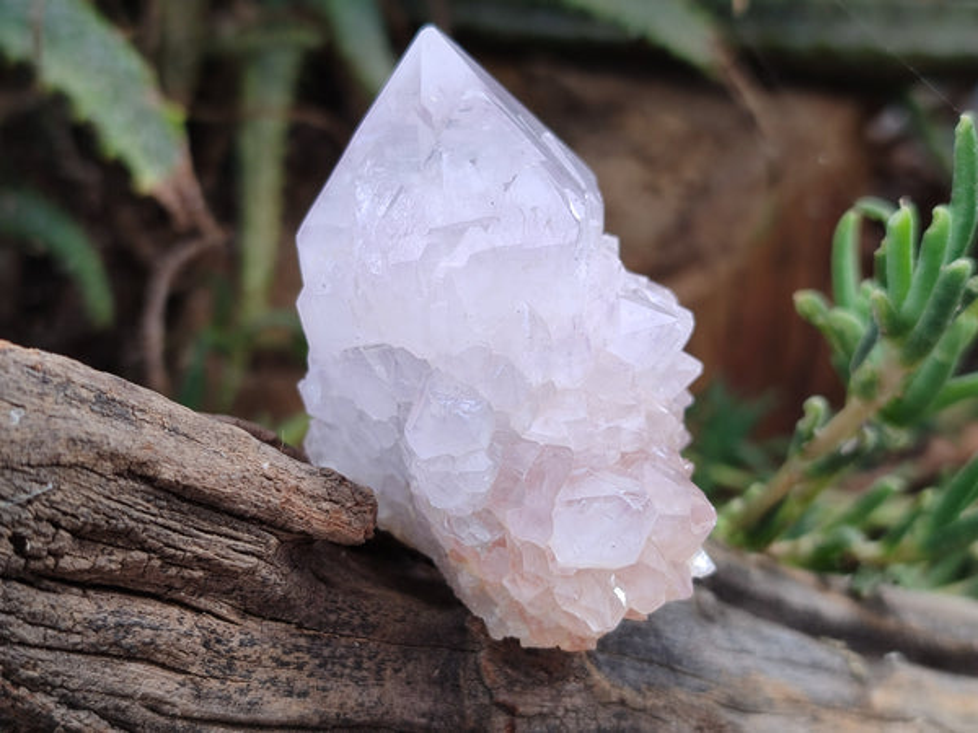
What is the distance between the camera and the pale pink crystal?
Maybe 20.3cm.

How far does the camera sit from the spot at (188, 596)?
About 20.0cm.

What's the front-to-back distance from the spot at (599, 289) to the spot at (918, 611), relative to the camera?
The gap is 5.4cm.

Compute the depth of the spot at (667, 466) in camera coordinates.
Maybe 21.2cm.

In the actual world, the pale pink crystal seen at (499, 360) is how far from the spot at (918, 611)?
Roughly 10.4cm.

